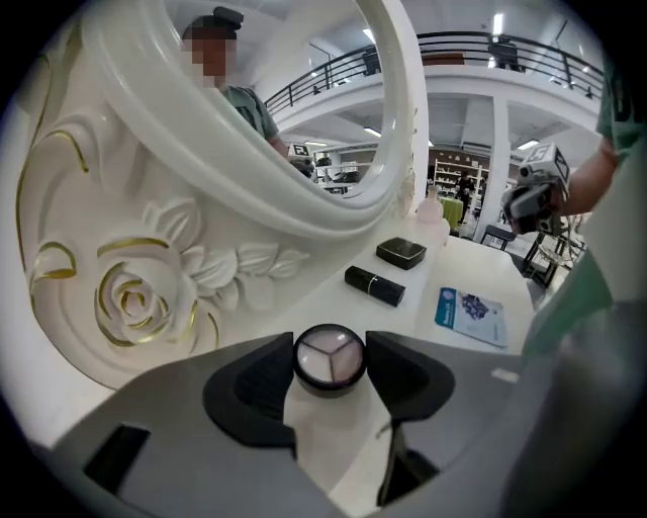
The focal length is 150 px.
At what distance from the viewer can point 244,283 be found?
0.373ft

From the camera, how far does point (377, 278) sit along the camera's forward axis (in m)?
0.175

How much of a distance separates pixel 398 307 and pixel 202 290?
18.6 centimetres

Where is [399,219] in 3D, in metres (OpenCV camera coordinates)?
(0.207, -0.110, 0.396)

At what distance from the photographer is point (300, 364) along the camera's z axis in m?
0.080

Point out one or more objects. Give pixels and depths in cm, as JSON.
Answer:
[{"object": "round black-rimmed compact", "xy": [329, 359], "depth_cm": 8.3}]

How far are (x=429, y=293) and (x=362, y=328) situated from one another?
234 mm

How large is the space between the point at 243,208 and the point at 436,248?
1.079 ft

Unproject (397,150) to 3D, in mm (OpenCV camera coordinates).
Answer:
(160, -240, 279)

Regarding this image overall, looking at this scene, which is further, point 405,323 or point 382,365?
point 405,323

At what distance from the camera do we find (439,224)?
1.270 ft

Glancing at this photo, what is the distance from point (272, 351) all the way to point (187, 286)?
0.217 feet

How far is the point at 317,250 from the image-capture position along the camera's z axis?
173mm

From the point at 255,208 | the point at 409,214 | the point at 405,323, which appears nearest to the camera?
the point at 255,208

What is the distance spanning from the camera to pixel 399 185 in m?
0.297

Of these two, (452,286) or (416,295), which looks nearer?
(416,295)

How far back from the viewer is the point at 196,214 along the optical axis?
0.073 m

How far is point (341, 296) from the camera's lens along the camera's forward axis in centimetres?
18.3
